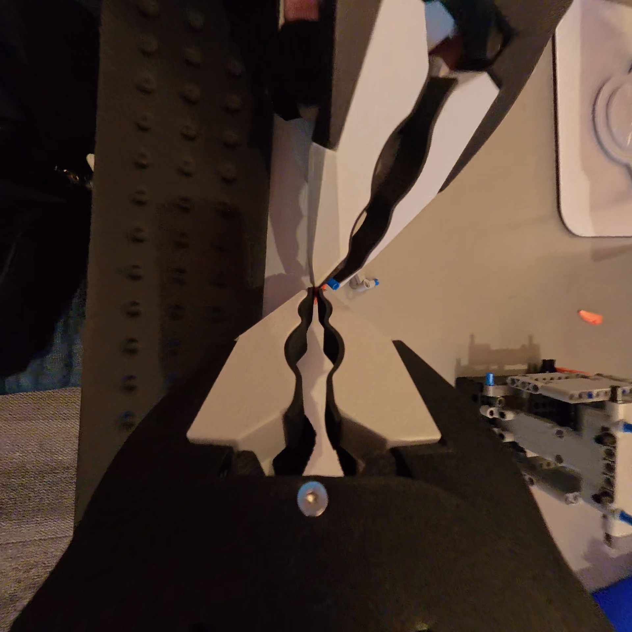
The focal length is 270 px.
**Roughly how far is the white tray at x=581, y=154 from the dark studded plate at x=177, y=205 in the actual scene (centimeters)? A rough figure will do.**
36

**Roughly how far is the point at x=580, y=526 from the point at x=191, y=251 in the actual scene (centimeters)? A rough figure will do.**
44

**Roughly how far is the point at x=281, y=156 from the point at x=2, y=590 in the actual scene (centimeters)? A rough figure will do.**
129

**Roughly how far is the point at x=59, y=296 from the point at x=121, y=232 in the actual scene (centimeters)? A rough figure will do.**
10

